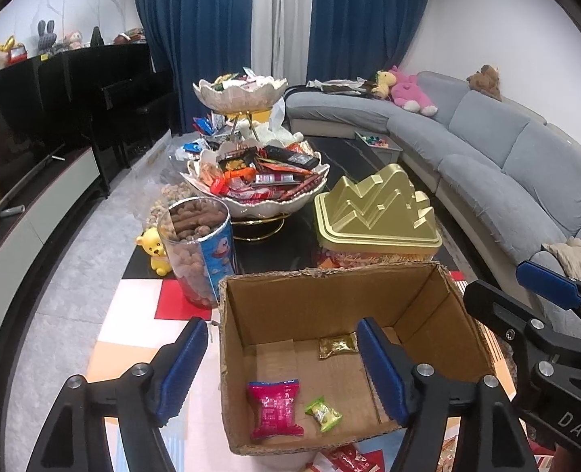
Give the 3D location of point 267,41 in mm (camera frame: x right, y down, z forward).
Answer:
(-192, -1855, 1820)

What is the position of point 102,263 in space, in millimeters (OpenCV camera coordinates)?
(-890, 110, 929)

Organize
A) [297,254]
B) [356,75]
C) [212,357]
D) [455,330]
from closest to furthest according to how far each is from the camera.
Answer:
[455,330]
[212,357]
[297,254]
[356,75]

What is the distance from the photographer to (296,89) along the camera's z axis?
6.261 feet

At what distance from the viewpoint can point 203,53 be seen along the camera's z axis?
1781 millimetres

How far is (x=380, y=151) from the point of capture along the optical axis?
1.538 metres

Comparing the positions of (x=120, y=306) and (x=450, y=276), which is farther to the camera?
(x=120, y=306)

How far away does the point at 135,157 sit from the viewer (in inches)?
72.62

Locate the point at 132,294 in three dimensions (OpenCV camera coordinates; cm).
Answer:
(-27.5, 9.7, 36.0)

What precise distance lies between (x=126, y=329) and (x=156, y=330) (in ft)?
0.187

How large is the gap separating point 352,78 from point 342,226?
250.3 cm

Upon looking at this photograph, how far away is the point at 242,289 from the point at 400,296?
187mm

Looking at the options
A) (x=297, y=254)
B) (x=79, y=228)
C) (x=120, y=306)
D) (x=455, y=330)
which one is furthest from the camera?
(x=79, y=228)

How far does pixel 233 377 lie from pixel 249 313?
81 millimetres

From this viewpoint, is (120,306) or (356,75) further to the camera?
(356,75)

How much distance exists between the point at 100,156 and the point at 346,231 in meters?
1.655

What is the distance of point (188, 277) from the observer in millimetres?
311

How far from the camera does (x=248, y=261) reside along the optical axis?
440 mm

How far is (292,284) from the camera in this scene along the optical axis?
0.227m

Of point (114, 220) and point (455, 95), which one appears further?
point (455, 95)

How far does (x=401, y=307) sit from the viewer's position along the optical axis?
0.296 meters

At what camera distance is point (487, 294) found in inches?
3.50

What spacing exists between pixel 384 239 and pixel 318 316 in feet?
0.498
